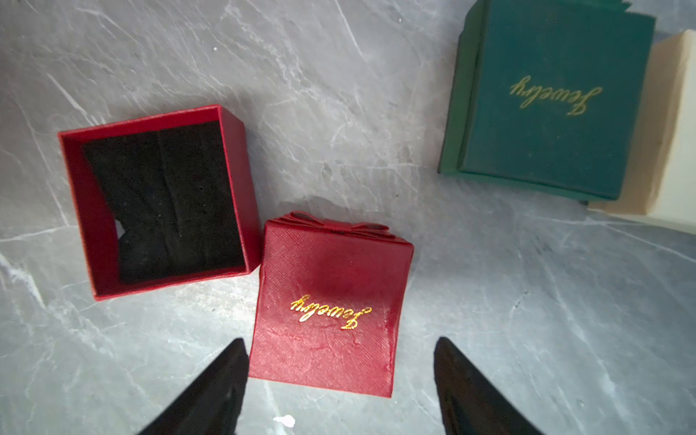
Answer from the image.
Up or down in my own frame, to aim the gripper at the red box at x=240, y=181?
The gripper should go up.
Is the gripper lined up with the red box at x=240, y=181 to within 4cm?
No
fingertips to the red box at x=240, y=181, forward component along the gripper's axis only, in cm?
Looks like 6.6cm.
